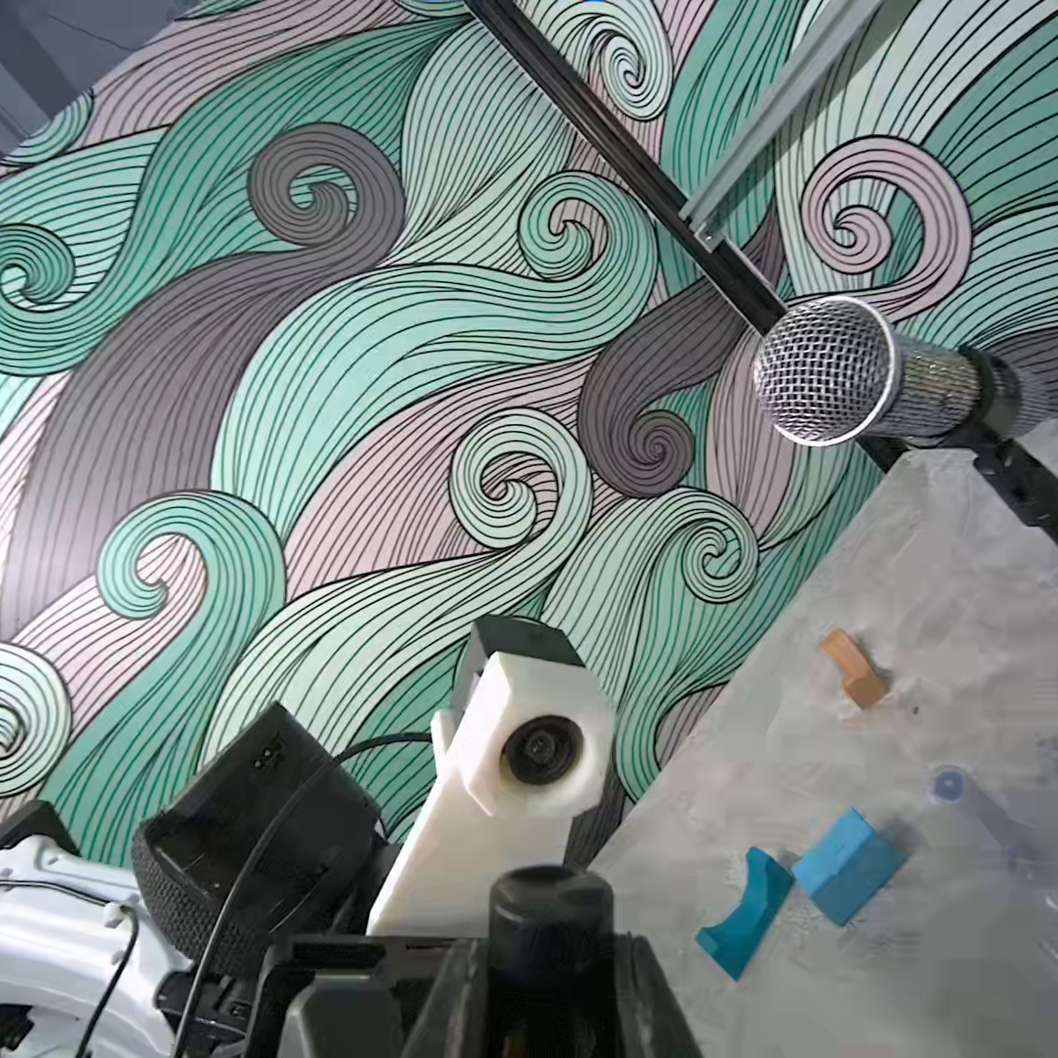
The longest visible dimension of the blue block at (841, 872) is fifty-three millimetres.
